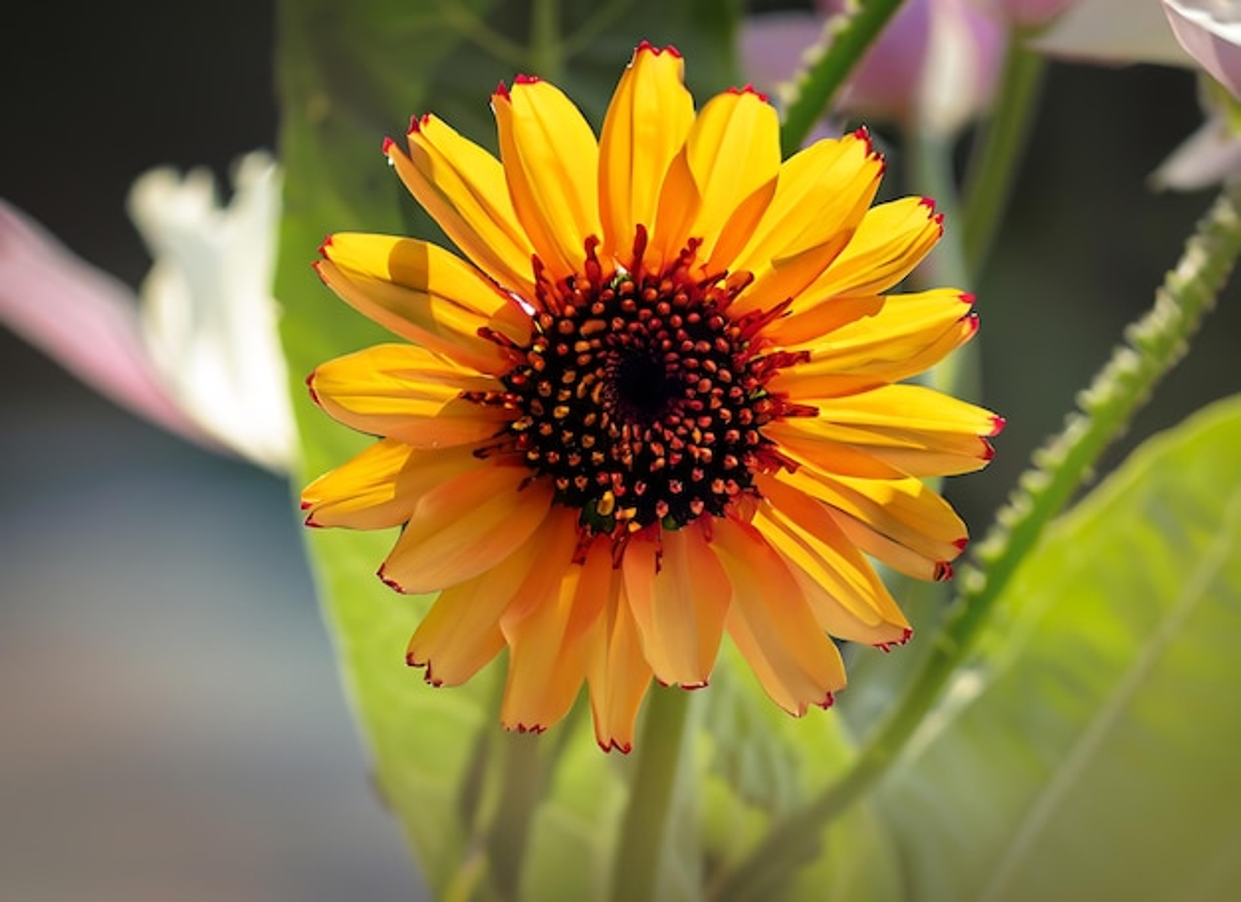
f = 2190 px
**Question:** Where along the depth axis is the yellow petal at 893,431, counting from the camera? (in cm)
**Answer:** Roughly 29.6 cm from the viewpoint.

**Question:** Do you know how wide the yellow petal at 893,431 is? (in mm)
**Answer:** The yellow petal at 893,431: about 12 mm.

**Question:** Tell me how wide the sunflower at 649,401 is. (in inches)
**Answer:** About 3.8 in, judging by the image.

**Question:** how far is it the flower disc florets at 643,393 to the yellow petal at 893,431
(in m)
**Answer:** Approximately 0.035 m.

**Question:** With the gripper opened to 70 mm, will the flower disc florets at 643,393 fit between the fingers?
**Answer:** yes

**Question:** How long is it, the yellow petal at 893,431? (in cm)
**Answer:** I'd say 3.1 cm.

